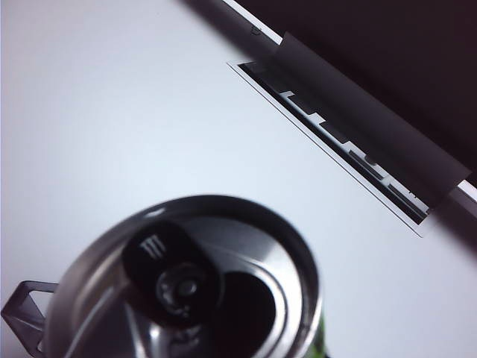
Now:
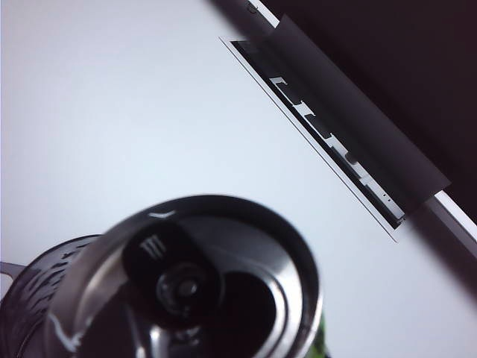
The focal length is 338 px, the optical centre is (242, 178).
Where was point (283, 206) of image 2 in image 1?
[302, 213]
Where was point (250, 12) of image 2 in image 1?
[254, 34]
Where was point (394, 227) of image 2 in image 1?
[418, 223]
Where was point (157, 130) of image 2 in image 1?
[177, 157]
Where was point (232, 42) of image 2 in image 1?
[240, 65]
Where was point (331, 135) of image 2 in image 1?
[347, 140]
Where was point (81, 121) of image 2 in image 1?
[109, 157]
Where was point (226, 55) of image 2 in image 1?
[233, 76]
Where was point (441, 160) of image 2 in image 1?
[459, 151]
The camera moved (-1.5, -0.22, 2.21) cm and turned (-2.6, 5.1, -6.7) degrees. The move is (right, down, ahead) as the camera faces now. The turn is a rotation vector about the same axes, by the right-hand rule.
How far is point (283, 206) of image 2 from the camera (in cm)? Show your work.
Match in image 1: (302, 213)
Lens distortion: small
Without the rotation = (302, 213) rotated by (2.6, -5.1, 6.7) degrees = (268, 202)
Disparity in x = 268 - 283 = -15 px
Pixels from centre = 268 - 242 = 26 px
Depth = (focal length * move right - pixels from centre * move ahead) / disparity = (338 * (-1.5) - 26 * 2.21) / (-15) = (-507 - 57.46) / (-15) = -564.46 / (-15) = 37.6 cm
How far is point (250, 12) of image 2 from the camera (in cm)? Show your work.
Match in image 1: (254, 34)
Lens distortion: small
Without the rotation = (254, 34) rotated by (2.6, -5.1, 6.7) degrees = (242, 16)
Disparity in x = 242 - 250 = -8 px, too small to triangulate
Depth by eye ~ 64.0 cm
